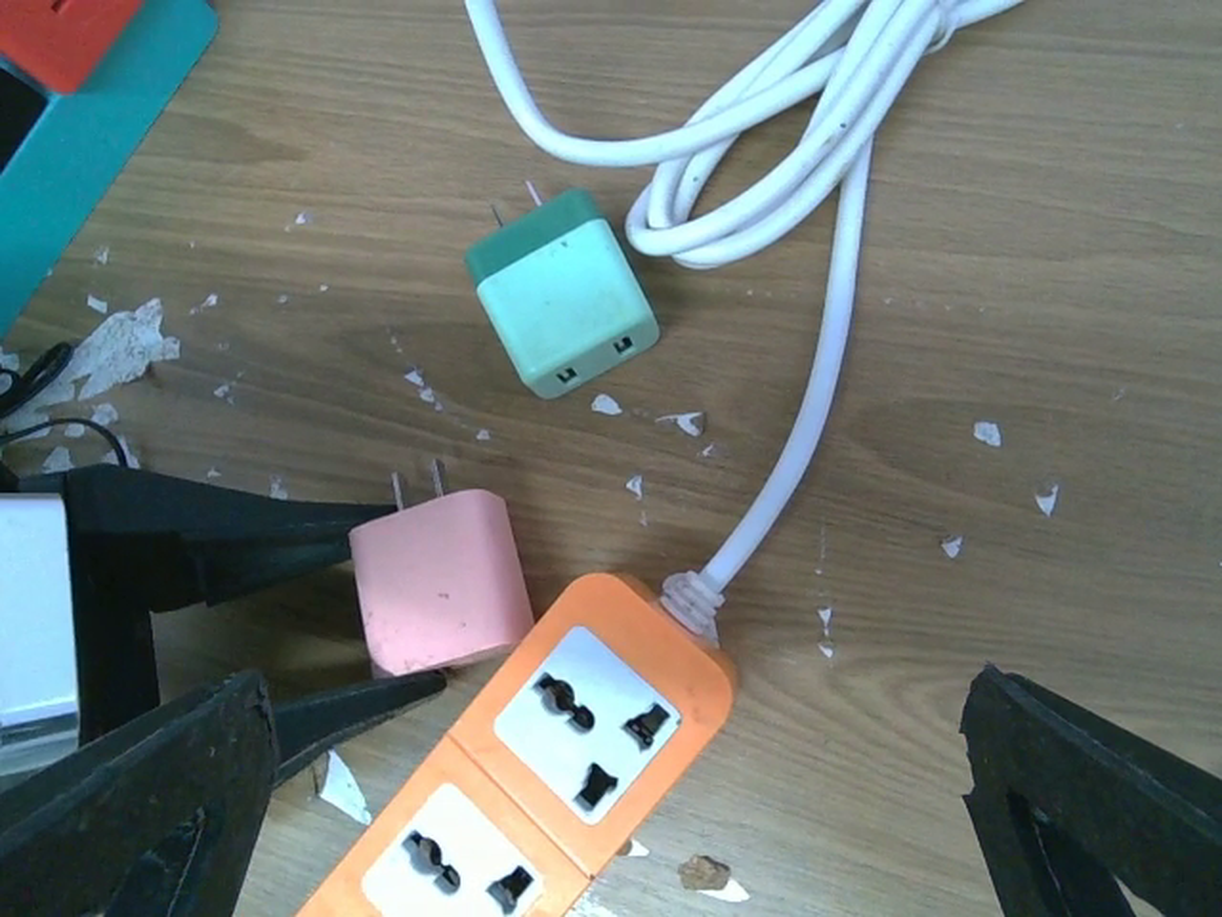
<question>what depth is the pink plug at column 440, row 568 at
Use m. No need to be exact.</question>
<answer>0.19</answer>
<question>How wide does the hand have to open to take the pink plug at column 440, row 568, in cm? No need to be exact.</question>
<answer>4</answer>
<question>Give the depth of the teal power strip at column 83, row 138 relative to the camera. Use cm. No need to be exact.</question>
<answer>26</answer>
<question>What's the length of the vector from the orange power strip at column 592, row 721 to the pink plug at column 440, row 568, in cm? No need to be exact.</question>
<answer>5</answer>
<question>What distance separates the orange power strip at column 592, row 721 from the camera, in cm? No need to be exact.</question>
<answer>18</answer>
